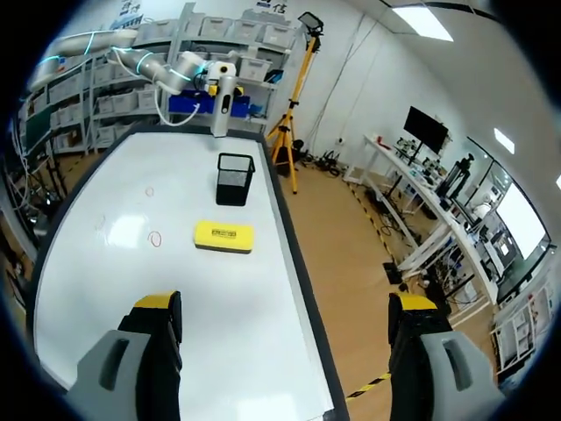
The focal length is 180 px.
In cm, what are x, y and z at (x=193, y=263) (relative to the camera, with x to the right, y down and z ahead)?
(-16.1, 8.6, 28.9)

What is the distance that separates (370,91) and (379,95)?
20.8 centimetres

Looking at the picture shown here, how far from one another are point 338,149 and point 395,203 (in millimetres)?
1334

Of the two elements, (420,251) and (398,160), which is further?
(398,160)

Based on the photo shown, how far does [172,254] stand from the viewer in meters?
0.284

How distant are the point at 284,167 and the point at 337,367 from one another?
2145 millimetres

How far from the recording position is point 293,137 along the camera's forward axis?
225.7 cm

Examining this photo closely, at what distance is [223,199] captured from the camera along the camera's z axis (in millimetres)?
410

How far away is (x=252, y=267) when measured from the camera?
32.2 cm

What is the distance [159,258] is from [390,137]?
367.4 cm

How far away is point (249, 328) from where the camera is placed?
0.240 m

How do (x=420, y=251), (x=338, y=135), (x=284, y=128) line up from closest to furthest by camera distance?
(x=420, y=251)
(x=284, y=128)
(x=338, y=135)

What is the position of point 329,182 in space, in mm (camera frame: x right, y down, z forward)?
(587, -426, 2394)

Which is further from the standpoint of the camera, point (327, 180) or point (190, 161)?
point (327, 180)

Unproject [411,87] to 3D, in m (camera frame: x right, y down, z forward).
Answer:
(2.226, -2.245, 2.084)

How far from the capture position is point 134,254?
0.822 ft

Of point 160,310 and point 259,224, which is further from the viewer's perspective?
point 259,224

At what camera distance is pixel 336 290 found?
1242 millimetres

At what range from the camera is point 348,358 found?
86.6cm

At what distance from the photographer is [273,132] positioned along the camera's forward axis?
6.918ft

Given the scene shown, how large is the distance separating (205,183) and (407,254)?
2207 mm

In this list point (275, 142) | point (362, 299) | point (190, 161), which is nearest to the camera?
point (190, 161)

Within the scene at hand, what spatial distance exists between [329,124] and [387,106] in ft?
3.762
